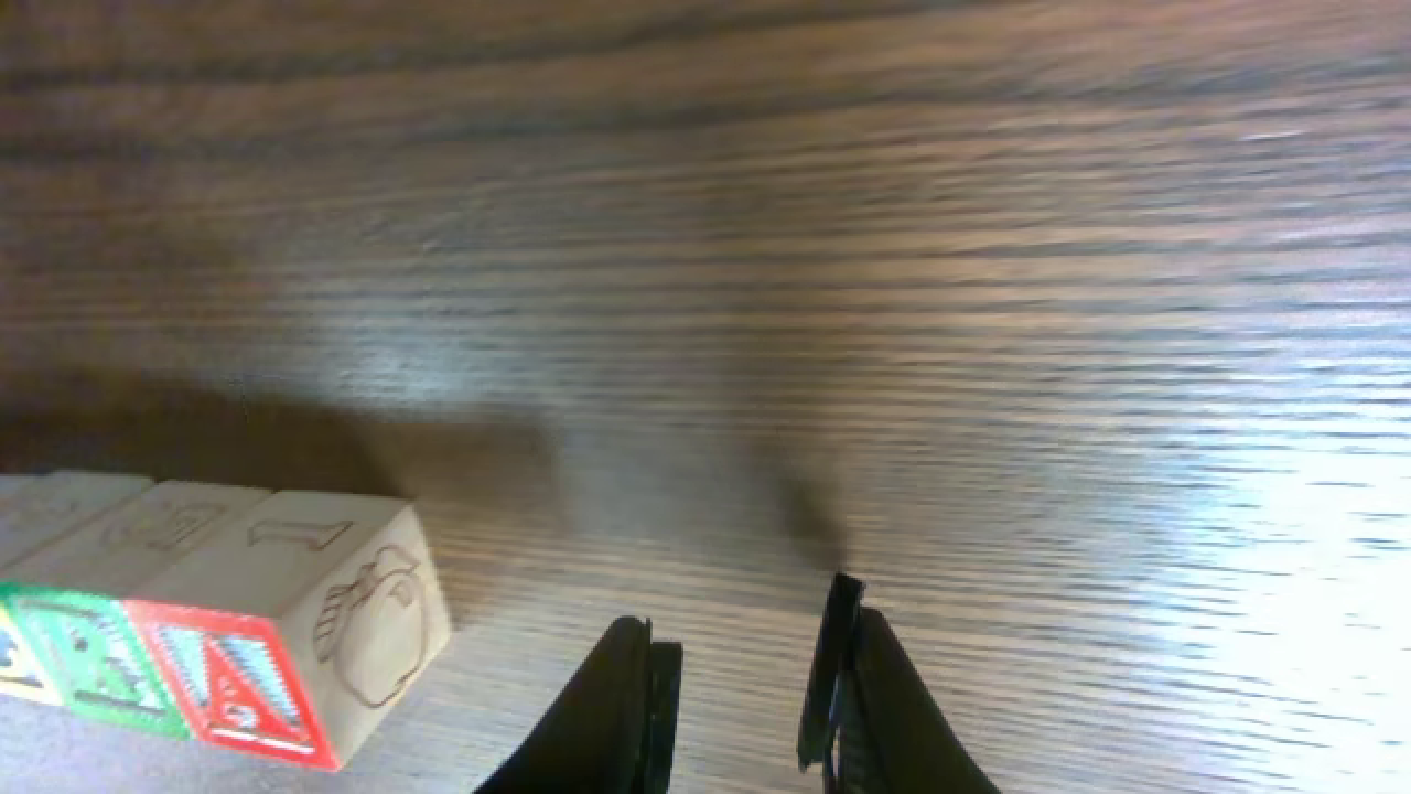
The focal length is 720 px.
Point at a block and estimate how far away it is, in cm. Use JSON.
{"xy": [292, 620], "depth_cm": 9.8}
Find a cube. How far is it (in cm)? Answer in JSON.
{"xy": [56, 499], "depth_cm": 13.7}
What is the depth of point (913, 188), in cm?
7.8
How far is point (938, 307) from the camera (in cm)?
8.3
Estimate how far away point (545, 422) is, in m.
0.11
